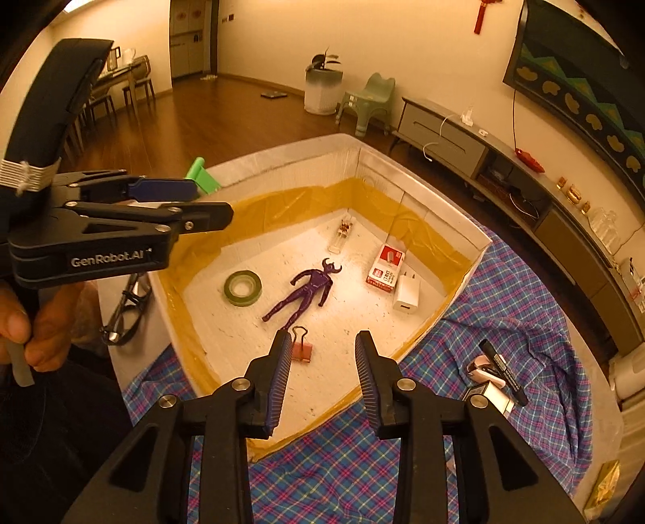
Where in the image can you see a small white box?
[493,396]

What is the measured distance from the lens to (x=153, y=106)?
7.378ft

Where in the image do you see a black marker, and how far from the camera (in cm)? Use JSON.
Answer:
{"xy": [503, 372], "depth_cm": 23.2}

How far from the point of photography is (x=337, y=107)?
1.968 meters

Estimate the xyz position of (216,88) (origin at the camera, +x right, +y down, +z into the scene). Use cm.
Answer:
(-155.8, -271.5, 264.7)

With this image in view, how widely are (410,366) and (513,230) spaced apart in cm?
159.2

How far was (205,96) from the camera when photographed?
7.786 ft

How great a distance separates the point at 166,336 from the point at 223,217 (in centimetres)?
19.5

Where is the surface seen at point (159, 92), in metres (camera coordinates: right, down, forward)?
(-2.618, -2.899, 2.525)

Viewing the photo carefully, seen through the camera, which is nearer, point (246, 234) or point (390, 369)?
point (390, 369)

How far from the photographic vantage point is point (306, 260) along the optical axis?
34.0 centimetres

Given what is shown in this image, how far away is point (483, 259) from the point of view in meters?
0.361

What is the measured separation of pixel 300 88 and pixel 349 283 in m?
2.953

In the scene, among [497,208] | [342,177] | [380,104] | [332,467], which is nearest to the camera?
[332,467]

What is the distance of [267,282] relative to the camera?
311mm

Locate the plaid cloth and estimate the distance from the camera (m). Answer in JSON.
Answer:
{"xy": [504, 323], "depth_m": 0.275}

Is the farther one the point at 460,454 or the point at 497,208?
the point at 497,208

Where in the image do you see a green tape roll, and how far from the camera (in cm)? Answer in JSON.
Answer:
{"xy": [243, 287], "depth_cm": 30.1}

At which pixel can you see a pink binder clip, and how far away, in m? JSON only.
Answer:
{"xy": [301, 349], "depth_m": 0.251}

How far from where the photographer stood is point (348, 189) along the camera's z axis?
1.205 feet

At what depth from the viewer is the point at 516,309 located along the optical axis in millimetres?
317

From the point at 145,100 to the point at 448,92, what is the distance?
427.2 centimetres
